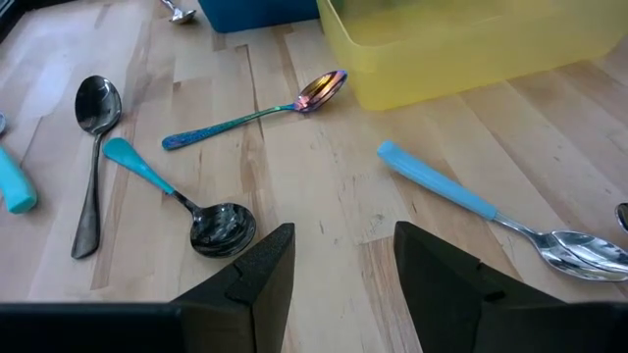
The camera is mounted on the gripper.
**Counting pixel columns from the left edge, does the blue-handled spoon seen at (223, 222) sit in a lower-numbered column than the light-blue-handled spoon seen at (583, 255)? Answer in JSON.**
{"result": "yes"}

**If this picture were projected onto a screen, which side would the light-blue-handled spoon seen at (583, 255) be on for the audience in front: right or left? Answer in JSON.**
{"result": "right"}

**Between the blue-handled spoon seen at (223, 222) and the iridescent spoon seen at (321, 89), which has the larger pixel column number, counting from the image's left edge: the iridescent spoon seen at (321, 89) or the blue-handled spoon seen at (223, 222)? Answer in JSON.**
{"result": "the iridescent spoon"}

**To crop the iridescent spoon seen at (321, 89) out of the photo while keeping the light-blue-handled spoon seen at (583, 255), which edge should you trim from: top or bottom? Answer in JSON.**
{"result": "top"}

